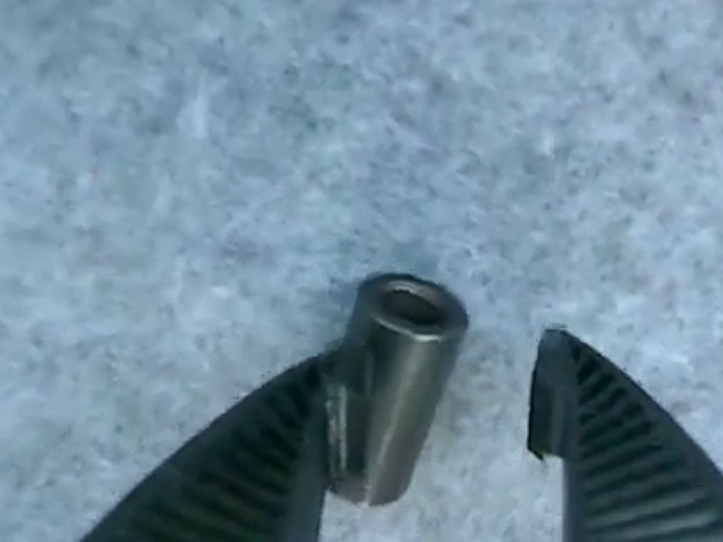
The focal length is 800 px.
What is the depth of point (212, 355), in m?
0.137
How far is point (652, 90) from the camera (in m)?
0.112
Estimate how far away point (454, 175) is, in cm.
12.0
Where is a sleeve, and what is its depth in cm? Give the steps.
Pixel: (387, 387)
Endpoints: (347, 498), (423, 280)
Apparent size = √((423 − 347)² + (498 − 280)²) = 231 px
Actual size ≈ 3.4 cm
Depth = focal length × actual size / apparent size = 800 × 3.4 / 231 = 11.8 cm
